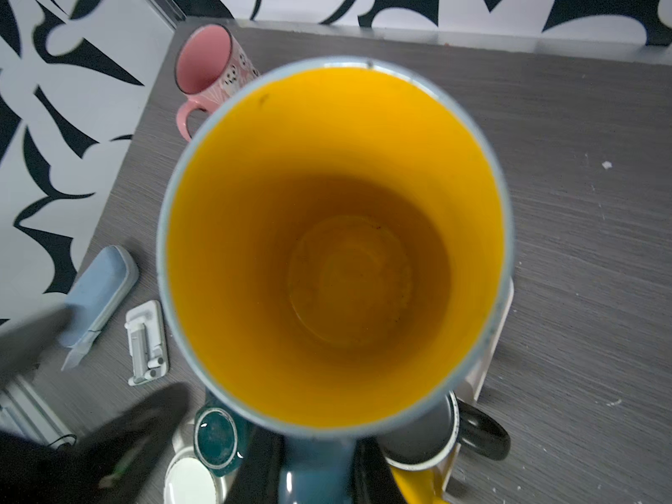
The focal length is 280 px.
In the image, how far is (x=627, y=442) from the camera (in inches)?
9.88

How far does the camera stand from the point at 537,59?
13.01 inches

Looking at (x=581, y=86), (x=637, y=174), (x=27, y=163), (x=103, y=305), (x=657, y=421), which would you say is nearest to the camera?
(x=657, y=421)

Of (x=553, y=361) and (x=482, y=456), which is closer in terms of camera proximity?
(x=482, y=456)

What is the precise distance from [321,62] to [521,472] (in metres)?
0.102

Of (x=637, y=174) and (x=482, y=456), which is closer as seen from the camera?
(x=482, y=456)

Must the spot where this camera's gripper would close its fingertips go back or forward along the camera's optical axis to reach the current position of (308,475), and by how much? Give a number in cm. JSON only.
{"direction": "back", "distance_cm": 2.2}

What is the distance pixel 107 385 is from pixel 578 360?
0.637 m

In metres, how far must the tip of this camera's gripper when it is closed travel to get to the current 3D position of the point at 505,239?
0.074

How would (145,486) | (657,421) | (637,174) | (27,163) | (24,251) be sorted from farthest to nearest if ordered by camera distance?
(24,251)
(27,163)
(637,174)
(657,421)
(145,486)

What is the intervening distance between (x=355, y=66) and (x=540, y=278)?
1.008ft

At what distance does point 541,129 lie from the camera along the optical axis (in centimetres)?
31.6

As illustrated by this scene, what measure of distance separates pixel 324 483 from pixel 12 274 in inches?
28.44

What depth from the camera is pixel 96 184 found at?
569mm

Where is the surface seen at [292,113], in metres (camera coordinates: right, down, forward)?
(-0.013, -0.038, 0.082)

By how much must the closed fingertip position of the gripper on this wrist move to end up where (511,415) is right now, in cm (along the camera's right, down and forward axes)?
(17.5, 9.8, 18.5)

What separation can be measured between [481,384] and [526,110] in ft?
0.932

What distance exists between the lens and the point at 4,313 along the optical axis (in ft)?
1.647

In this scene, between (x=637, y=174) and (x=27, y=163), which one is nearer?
(x=637, y=174)

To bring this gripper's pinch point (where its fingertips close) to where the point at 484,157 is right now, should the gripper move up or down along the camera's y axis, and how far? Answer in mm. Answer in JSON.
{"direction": "up", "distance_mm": 71}

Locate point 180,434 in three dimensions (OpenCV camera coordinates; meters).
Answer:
(-0.044, 0.049, 0.079)

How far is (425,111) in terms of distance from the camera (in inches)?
2.83

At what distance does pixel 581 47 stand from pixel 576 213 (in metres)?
0.190

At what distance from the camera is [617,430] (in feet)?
0.835

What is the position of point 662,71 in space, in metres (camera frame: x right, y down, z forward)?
(0.324, -0.168, 0.292)

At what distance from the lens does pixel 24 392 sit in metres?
0.509

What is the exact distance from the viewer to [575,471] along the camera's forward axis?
258mm
